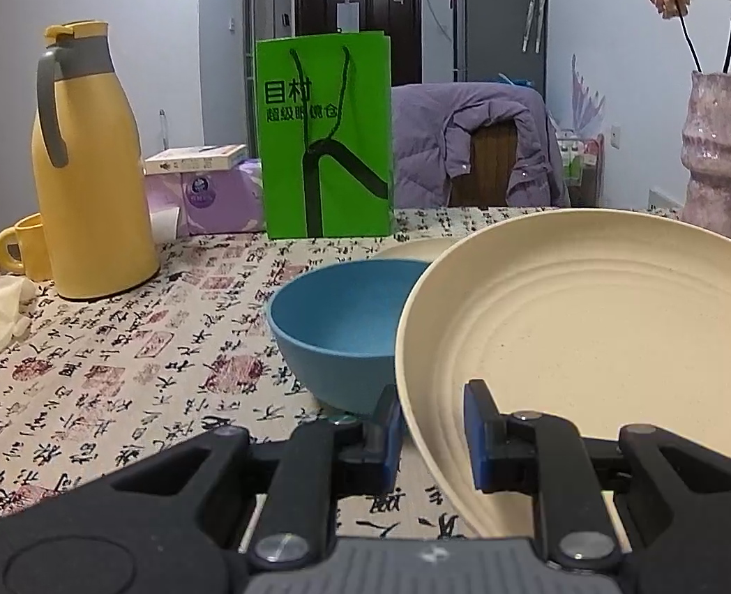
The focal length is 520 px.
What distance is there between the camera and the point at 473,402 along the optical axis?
0.407 feet

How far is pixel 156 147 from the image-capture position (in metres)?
2.845

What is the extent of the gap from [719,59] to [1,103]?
155.42 inches

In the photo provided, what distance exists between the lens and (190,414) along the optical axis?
36.4 centimetres

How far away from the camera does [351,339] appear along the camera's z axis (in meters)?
0.405

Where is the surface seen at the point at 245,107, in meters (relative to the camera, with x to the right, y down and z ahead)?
(-0.911, -1.367, 3.577)

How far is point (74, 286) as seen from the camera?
1.816 feet

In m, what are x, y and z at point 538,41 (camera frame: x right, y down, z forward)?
(1.053, -1.605, 2.856)

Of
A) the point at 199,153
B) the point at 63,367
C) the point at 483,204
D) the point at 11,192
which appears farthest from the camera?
the point at 11,192

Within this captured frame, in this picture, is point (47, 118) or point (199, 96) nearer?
point (47, 118)

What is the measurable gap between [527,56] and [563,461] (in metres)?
3.359

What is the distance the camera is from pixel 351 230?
0.714 metres

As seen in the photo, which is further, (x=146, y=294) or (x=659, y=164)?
(x=659, y=164)

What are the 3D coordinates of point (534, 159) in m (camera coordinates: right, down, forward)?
(0.428, -0.352, 1.250)

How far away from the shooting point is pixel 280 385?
397 millimetres

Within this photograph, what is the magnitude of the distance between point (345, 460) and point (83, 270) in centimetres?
55.8

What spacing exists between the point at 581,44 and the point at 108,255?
2464 mm

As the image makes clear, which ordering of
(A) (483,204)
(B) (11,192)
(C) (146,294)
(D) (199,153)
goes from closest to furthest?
1. (C) (146,294)
2. (D) (199,153)
3. (A) (483,204)
4. (B) (11,192)

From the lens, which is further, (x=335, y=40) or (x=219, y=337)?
(x=335, y=40)

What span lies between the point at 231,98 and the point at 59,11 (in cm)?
137.8

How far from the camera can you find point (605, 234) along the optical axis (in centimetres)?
22.3

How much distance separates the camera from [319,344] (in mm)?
390

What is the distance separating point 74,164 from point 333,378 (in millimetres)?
406
